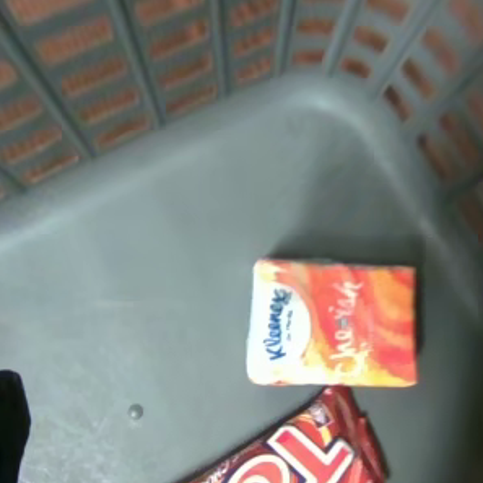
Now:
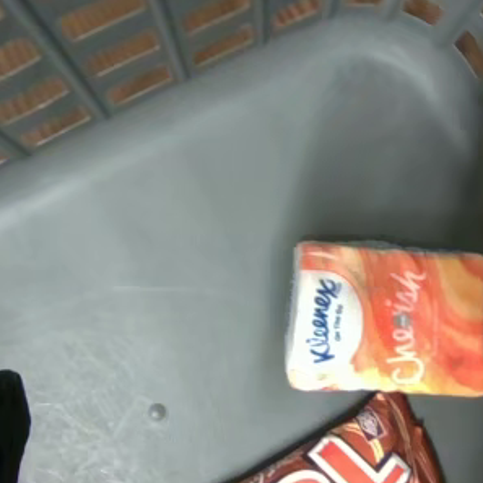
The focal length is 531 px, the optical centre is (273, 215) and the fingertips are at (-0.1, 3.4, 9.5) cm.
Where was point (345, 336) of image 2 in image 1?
[295, 336]
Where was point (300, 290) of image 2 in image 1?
[258, 299]
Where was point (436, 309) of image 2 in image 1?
[371, 313]
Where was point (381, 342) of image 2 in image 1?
[325, 341]
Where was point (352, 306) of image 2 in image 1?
[300, 311]
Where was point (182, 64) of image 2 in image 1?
[158, 113]
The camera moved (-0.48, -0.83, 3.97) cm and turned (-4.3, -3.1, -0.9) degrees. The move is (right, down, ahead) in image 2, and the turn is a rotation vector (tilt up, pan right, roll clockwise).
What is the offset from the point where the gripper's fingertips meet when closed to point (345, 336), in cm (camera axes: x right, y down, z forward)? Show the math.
Match in image 1: (295, 336)
Lens distortion: small
With the camera's turn undone = (295, 336) rotated by (4.3, 3.1, 0.9) degrees = (322, 296)
Shift in y = 296 − 336 = -40 px
Pixels from centre = 296 − 215 = 81 px
Depth = (focal length × move down − pixels from centre × move ahead) / shift = (531 × (-0.83) − 81 × 3.97) / (-40) = (-440.73 − 321.57) / (-40) = -762.3 / (-40) = 19.1 cm
Right of the camera = (x − centre x) × depth / focal length = (345 − 273) × 19.1 / 531 = 2.6 cm
Down from the camera = (y − centre y) × depth / focal length = (336 − 215) × 19.1 / 531 = 4.4 cm
Offset = (right, down, depth) − fingertips = (2.6, 4.4, 19.1) − (-0.1, 3.4, 9.5) = (2.7, 1.0, 9.6) cm
Is that point where the fingertips would close? no
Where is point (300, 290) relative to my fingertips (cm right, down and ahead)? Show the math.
Match in image 1: (258, 299)
Lens distortion: small
With the camera's turn undone = (258, 299) rotated by (4.3, 3.1, 0.9) degrees = (286, 259)
Shift in y = 259 − 290 = -31 px
Pixels from centre = 259 − 215 = 44 px
Depth = (focal length × move down − pixels from centre × move ahead) / shift = (531 × (-0.83) − 44 × 3.97) / (-31) = (-440.73 − 174.68) / (-31) = -615.41 / (-31) = 19.9 cm
Right of the camera = (x − centre x) × depth / focal length = (300 − 273) × 19.9 / 531 = 1.0 cm
Down from the camera = (y − centre y) × depth / focal length = (290 − 215) × 19.9 / 531 = 2.8 cm
Offset = (right, down, depth) − fingertips = (1.0, 2.8, 19.9) − (-0.1, 3.4, 9.5) = (1.1, -0.6, 10.4) cm
Is that point where the fingertips would close? no
